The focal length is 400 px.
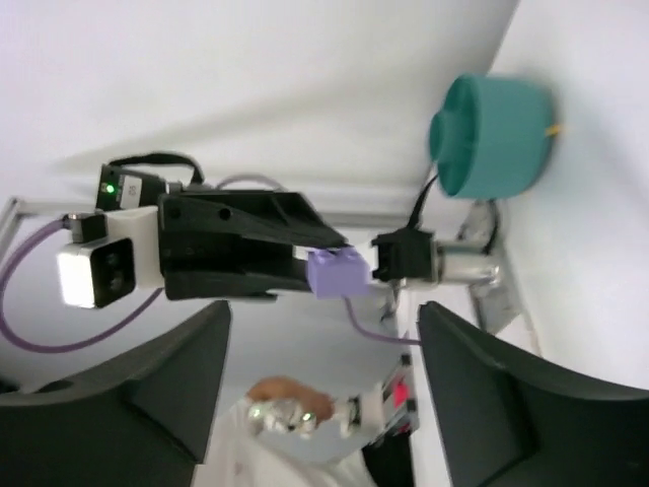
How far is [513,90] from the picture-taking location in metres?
0.430

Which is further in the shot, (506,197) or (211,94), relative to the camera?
(211,94)

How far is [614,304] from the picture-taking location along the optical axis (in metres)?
0.350

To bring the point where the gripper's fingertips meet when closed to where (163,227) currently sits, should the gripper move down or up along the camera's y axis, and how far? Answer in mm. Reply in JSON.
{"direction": "up", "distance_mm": 35}

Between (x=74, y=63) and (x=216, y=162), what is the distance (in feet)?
1.014

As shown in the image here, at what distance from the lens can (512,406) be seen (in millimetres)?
74

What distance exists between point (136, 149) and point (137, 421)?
35.92 inches

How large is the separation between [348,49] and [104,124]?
516 mm

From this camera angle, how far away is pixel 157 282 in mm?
283

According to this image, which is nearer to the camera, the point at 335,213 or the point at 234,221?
the point at 234,221

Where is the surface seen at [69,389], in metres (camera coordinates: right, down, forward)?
(-0.046, 0.025, 0.069)

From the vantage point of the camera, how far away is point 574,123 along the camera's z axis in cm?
40.8

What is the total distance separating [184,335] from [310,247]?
0.479 feet

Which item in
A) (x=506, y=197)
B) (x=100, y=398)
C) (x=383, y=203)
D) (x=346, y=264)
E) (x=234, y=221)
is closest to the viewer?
(x=100, y=398)

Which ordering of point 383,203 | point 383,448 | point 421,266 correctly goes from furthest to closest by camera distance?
1. point 383,448
2. point 383,203
3. point 421,266

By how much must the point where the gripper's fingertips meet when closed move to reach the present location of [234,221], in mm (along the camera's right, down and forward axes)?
(-61, -39, 112)

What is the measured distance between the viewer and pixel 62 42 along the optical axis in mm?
667

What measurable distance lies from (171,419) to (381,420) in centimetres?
118.4

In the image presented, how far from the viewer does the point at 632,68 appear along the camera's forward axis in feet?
1.104

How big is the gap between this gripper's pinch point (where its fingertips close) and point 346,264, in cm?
8.5

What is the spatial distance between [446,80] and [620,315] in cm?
53.3

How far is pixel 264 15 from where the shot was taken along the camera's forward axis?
634 mm

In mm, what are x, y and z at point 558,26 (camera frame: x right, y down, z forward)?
(251, -245, 437)

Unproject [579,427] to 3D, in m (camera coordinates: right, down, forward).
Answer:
(0.034, 0.025, 0.055)

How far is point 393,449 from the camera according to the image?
3.528 ft

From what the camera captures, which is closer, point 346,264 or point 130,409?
point 130,409

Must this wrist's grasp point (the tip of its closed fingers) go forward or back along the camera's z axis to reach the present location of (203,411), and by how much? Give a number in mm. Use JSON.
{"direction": "back", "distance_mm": 35}
